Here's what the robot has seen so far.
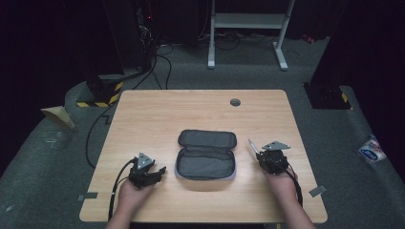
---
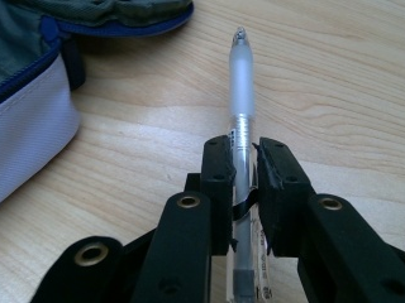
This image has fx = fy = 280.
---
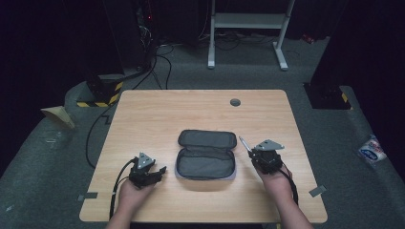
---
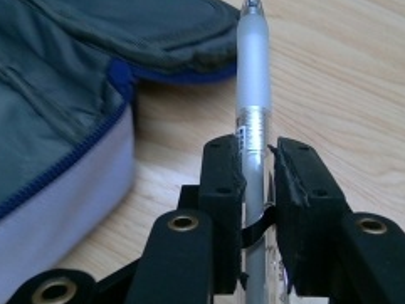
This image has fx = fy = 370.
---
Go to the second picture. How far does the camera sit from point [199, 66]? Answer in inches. It's about 7 inches away.
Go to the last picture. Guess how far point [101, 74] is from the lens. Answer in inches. Maybe 7 inches.
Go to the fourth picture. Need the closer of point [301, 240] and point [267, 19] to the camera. Point [301, 240], by the look of it.
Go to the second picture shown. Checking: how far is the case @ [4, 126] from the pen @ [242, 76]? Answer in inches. Close to 4 inches.
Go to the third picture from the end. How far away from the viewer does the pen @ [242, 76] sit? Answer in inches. I'd say 5 inches.
